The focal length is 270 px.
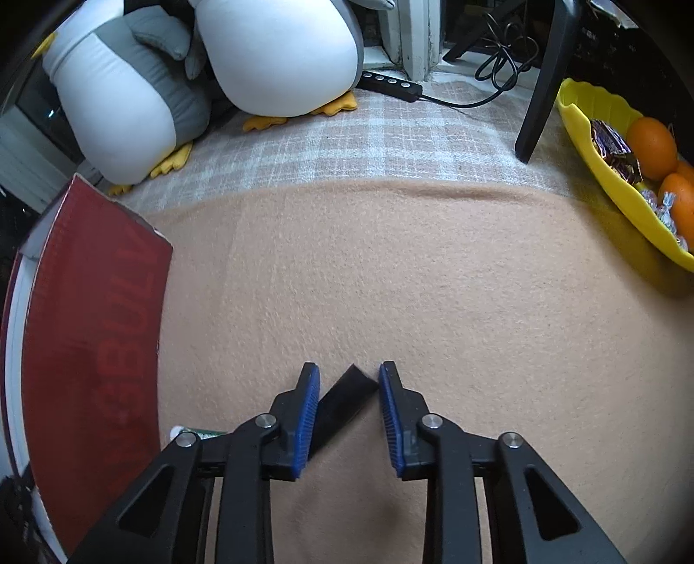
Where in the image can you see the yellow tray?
(607, 174)

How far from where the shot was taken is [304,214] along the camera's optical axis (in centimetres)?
15.9

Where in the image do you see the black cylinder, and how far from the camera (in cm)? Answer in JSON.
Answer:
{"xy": [347, 397], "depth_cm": 11.9}

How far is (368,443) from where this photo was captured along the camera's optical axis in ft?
0.388

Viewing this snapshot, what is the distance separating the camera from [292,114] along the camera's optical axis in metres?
0.182

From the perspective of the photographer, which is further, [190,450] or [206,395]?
[206,395]

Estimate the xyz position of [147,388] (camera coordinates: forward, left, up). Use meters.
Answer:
(0.133, 0.131, -0.057)

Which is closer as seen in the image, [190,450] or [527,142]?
[190,450]

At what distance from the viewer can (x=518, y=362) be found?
117 mm

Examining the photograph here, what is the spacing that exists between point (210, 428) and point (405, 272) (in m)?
0.144

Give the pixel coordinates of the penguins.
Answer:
(278, 57)

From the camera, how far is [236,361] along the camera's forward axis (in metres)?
0.139

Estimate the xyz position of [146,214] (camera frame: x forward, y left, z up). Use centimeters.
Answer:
(19.5, 19.3, 8.4)

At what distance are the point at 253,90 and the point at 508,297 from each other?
0.226 m

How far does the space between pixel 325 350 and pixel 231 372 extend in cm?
5.7

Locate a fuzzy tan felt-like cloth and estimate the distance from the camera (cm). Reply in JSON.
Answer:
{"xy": [412, 282], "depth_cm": 13.7}

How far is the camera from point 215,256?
0.162 metres

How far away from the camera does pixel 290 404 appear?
0.090 m

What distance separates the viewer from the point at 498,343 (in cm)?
12.1

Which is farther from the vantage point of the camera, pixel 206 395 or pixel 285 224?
pixel 285 224

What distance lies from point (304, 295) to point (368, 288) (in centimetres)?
3.5
